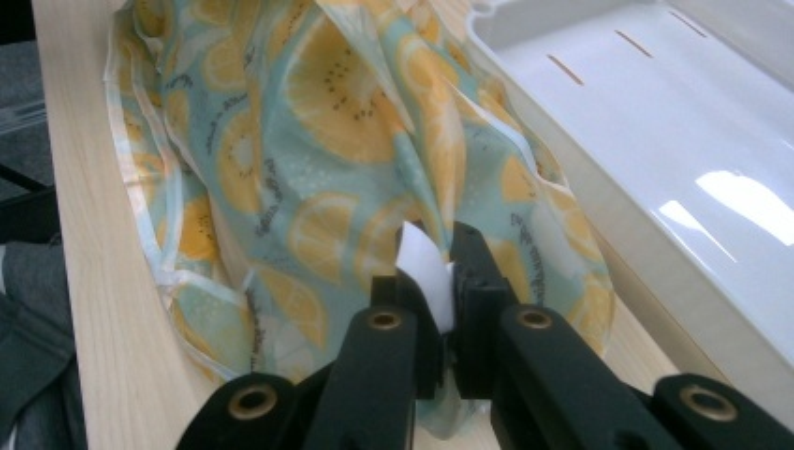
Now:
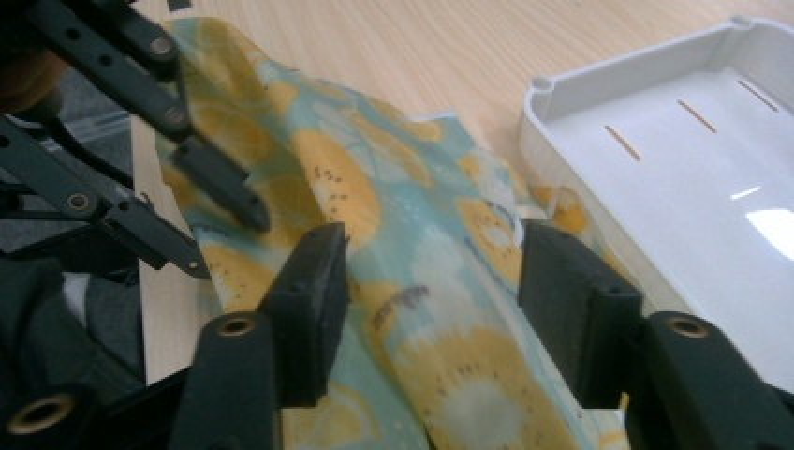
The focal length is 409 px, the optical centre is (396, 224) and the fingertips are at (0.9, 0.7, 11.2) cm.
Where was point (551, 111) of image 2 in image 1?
[494, 41]
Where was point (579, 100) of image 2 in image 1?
[521, 29]
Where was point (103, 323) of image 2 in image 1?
[25, 283]
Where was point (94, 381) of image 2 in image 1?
[16, 342]
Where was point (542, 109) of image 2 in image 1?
[485, 36]
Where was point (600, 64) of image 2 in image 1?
out of view
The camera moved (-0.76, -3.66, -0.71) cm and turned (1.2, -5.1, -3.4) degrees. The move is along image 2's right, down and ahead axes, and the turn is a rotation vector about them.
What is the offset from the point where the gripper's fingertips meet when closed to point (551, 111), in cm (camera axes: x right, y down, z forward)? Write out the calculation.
Same point in image 1: (494, 41)
Lens distortion: small
With the camera's turn undone = (494, 41) rotated by (-1.2, 5.1, 3.4) degrees = (543, 54)
Shift in y = 54 - 111 = -57 px
Pixels from centre = 54 - 224 = -170 px
Depth = (focal length * move down - pixels from centre * move ahead) / shift = (409 * (-3.66) - (-170) * (-0.71)) / (-57) = (-1496.94 - 120.7) / (-57) = -1617.64 / (-57) = 28.4 cm
Right of the camera = (x - centre x) * depth / focal length = (551 - 396) * 28.4 / 409 = 10.8 cm
Down from the camera = (y - centre y) * depth / focal length = (111 - 224) * 28.4 / 409 = -7.8 cm
From the fingertips = (right, down, depth) - fingertips = (10.8, -7.8, 28.4) - (0.9, 0.7, 11.2) = (9.9, -8.5, 17.2) cm
Between the fingers? no
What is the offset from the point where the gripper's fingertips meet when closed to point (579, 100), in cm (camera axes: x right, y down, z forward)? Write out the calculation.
Same point in image 1: (521, 29)
Lens distortion: small
With the camera's turn undone = (521, 29) rotated by (-1.2, 5.1, 3.4) degrees = (572, 42)
Shift in y = 42 - 100 = -58 px
Pixels from centre = 42 - 224 = -182 px
Depth = (focal length * move down - pixels from centre * move ahead) / shift = (409 * (-3.66) - (-182) * (-0.71)) / (-58) = (-1496.94 - 129.22) / (-58) = -1626.16 / (-58) = 28.0 cm
Right of the camera: about 12.7 cm
Down from the camera: about -8.6 cm
From the fingertips = (right, down, depth) - fingertips = (12.7, -8.6, 28.0) - (0.9, 0.7, 11.2) = (11.8, -9.3, 16.8) cm
Between the fingers? no
